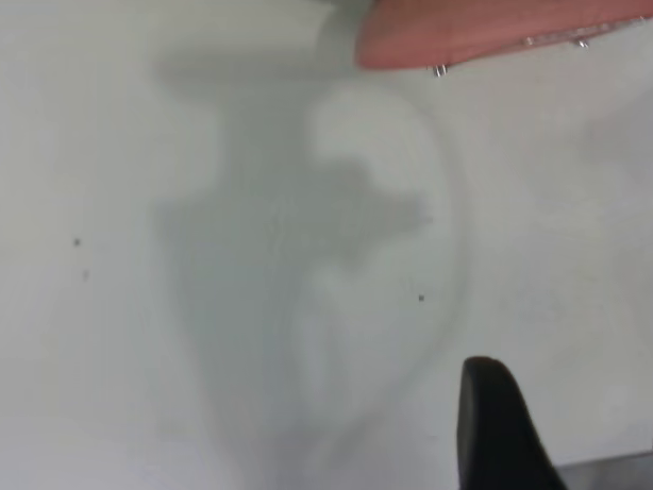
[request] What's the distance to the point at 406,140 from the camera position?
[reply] The point at 406,140 sits about 40.0 centimeters away.
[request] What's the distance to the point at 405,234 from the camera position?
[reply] The point at 405,234 sits about 41.1 centimeters away.
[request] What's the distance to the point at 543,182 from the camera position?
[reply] The point at 543,182 sits about 40.7 centimeters away.
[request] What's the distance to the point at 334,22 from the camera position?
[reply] The point at 334,22 sits about 38.5 centimeters away.
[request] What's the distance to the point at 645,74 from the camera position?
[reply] The point at 645,74 sits about 39.7 centimeters away.
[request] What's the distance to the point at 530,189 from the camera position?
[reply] The point at 530,189 sits about 40.8 centimeters away.
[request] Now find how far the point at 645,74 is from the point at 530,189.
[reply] Roughly 9.5 centimeters.
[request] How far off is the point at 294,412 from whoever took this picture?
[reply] I'd estimate 43.2 centimeters.
